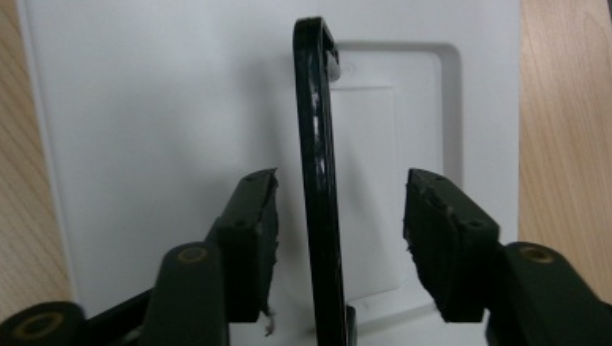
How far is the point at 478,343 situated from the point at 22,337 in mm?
164

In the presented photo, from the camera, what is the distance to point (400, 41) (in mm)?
128

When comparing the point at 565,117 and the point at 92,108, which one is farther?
the point at 565,117

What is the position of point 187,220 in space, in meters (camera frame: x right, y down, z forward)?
(-0.032, 0.013, 0.094)

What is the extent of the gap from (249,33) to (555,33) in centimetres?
17.4

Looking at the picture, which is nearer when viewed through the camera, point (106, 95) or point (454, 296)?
point (454, 296)

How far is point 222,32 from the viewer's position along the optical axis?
0.360 ft

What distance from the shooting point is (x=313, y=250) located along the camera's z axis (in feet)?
0.244

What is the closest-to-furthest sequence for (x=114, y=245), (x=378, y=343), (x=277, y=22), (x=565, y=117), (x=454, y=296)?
(x=454, y=296), (x=114, y=245), (x=277, y=22), (x=378, y=343), (x=565, y=117)

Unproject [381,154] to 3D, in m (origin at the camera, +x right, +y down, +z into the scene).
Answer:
(0.030, -0.007, 0.134)

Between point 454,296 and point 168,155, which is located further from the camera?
point 168,155

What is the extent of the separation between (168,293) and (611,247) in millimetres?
274

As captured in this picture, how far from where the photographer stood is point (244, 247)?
2.73 inches

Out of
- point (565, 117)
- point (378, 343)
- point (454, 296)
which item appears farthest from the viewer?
point (565, 117)

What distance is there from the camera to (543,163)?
0.626 feet

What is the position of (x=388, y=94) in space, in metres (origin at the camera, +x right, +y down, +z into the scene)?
(0.032, -0.030, 0.132)

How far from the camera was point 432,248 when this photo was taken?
8.1 centimetres

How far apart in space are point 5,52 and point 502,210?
7.88 inches

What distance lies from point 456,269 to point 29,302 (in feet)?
0.461

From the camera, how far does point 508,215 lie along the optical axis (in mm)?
158

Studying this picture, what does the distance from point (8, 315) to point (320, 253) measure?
12.0cm

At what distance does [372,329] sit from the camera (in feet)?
0.447

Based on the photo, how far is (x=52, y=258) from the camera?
4.82 inches
